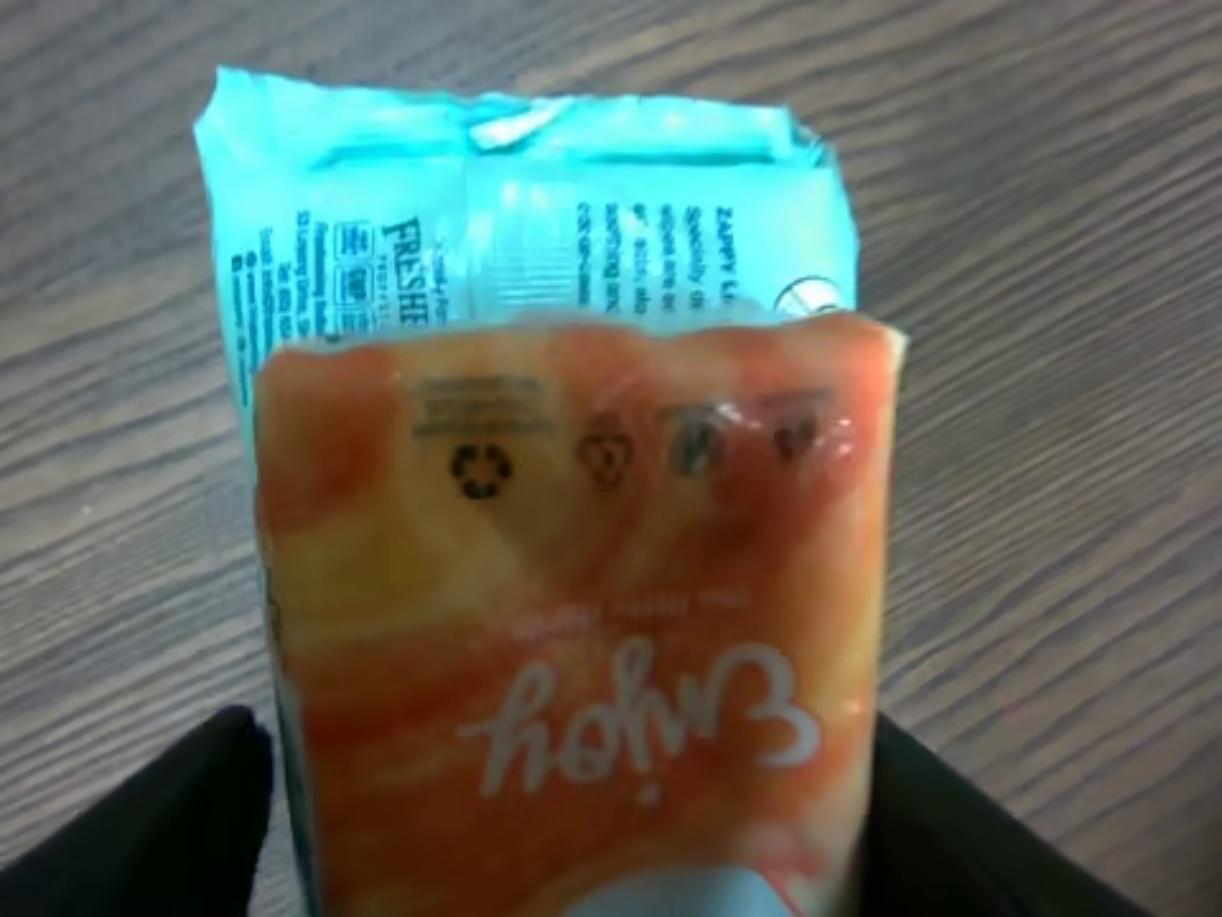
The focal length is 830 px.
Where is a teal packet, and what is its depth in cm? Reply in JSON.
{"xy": [507, 207], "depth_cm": 8.9}
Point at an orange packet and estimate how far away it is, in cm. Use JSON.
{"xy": [581, 561], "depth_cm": 6.5}
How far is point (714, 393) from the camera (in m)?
0.064
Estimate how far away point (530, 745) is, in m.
0.067
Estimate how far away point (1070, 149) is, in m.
0.207
